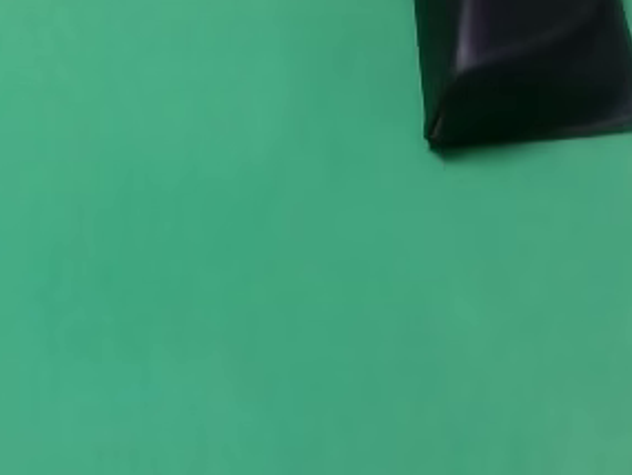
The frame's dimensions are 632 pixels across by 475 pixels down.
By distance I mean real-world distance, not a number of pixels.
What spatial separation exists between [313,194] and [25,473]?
0.122m

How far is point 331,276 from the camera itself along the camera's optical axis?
401 millimetres

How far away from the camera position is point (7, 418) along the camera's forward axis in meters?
0.375

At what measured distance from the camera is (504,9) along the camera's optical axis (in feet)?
1.351

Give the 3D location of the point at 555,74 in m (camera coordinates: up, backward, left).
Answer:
(0.049, -0.415, -0.071)

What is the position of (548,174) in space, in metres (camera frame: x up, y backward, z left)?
(0.019, -0.422, -0.071)

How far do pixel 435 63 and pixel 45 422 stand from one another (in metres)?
0.161

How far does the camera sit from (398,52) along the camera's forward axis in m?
0.442

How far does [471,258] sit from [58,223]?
0.125m

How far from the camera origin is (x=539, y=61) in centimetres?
41.1

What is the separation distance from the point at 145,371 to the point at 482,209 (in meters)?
0.114

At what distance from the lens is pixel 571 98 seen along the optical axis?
0.421 metres

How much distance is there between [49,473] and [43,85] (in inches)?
5.14

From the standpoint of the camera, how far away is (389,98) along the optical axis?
1.420 feet

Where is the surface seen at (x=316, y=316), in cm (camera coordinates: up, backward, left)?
(-2.3, -39.5, 0.0)

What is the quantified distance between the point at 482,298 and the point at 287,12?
4.66 inches

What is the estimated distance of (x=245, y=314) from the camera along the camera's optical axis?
39.4cm

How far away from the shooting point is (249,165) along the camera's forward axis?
0.418 m
